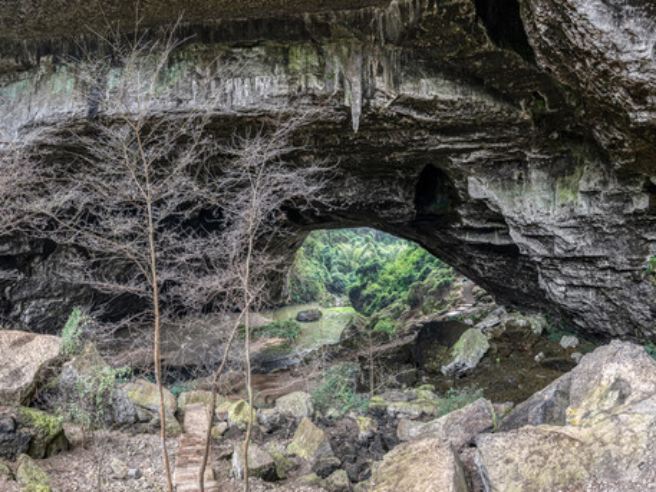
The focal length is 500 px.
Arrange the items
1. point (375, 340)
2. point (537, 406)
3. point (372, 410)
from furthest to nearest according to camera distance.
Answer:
point (375, 340) > point (372, 410) > point (537, 406)

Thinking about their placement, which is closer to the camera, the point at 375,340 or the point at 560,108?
the point at 560,108

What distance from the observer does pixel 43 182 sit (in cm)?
1104

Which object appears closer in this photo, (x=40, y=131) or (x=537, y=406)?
(x=537, y=406)

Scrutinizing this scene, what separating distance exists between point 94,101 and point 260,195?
5.49 metres

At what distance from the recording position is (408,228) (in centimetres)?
1425

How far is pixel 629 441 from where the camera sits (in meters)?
4.52

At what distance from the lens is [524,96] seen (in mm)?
8373

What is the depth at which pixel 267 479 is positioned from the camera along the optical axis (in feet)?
21.5

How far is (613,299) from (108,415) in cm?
958

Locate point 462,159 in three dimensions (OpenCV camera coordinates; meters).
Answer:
(2.75, -1.74, 10.06)

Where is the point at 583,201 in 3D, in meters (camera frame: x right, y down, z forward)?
(4.81, -0.84, 9.24)

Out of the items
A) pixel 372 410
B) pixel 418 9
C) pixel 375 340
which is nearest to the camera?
pixel 418 9

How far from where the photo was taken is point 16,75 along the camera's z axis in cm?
1024

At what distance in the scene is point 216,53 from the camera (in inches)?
354

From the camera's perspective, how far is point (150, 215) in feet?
15.6

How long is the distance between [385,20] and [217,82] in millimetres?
3176

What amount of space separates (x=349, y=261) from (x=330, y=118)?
25.1 m

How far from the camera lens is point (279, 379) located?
49.7 ft

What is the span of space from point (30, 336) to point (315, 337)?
12484 mm

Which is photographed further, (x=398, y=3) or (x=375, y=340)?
(x=375, y=340)

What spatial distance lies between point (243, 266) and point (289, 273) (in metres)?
16.7

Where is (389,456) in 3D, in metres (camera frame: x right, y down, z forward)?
(0.69, 2.33, 5.54)
